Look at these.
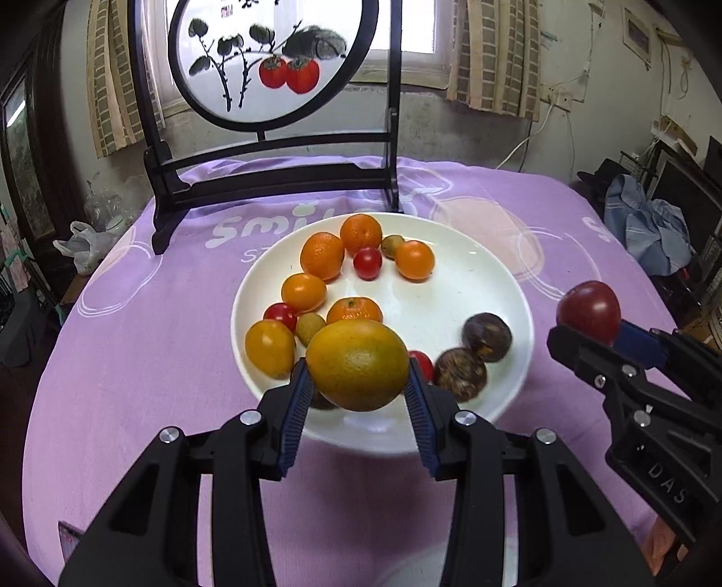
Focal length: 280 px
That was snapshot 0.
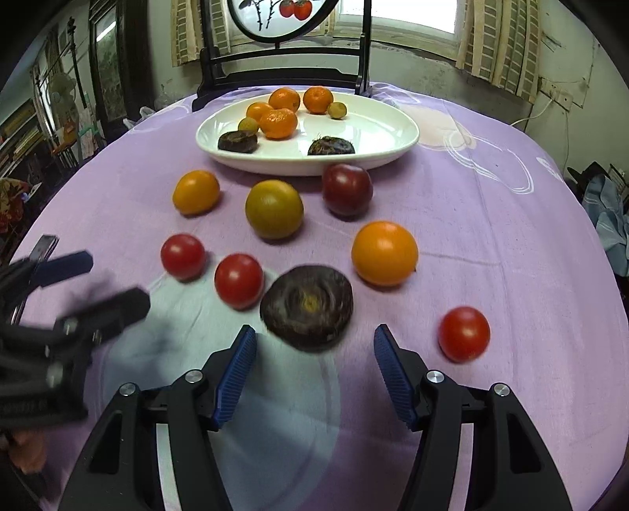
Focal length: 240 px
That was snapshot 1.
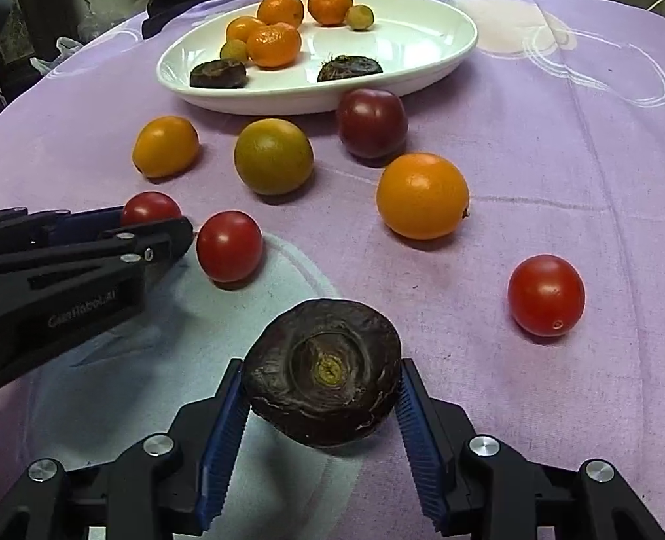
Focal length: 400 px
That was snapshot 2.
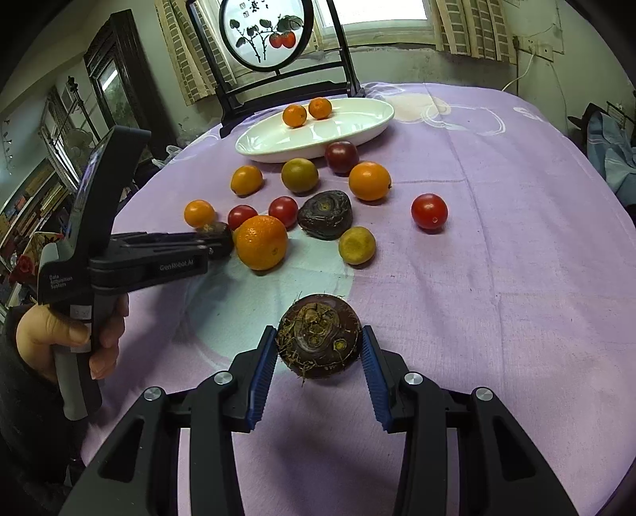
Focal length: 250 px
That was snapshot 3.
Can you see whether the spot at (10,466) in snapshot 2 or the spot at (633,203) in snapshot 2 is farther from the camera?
The spot at (633,203) in snapshot 2
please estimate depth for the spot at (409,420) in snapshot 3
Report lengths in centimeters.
~6.2 cm
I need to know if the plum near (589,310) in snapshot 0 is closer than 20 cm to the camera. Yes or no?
Yes
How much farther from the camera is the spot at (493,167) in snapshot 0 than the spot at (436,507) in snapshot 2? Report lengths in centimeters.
86.3 cm
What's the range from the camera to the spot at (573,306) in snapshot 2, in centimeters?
~12.3 cm
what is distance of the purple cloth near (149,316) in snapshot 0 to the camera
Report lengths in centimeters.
~24.0 cm
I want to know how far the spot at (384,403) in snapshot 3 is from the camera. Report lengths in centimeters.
~7.0 cm
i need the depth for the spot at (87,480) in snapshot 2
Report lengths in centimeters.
~6.5 cm
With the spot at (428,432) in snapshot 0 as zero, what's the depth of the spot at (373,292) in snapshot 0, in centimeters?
~19.0 cm
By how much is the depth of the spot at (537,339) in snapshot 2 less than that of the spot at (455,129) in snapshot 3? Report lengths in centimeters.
13.5 cm
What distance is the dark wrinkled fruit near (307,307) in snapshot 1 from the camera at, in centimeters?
~11.3 cm
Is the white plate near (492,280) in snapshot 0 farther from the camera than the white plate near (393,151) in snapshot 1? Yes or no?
Yes
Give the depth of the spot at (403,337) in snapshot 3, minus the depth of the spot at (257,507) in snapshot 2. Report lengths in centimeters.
2.3 cm
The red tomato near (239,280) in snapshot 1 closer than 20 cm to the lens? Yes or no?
Yes
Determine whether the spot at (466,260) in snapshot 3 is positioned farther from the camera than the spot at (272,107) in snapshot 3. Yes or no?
No
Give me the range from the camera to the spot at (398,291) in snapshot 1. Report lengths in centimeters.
~14.1 cm
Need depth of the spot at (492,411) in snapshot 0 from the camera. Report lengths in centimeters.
~15.4 cm
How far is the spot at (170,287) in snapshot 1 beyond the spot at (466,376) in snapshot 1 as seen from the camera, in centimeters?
~3.4 cm
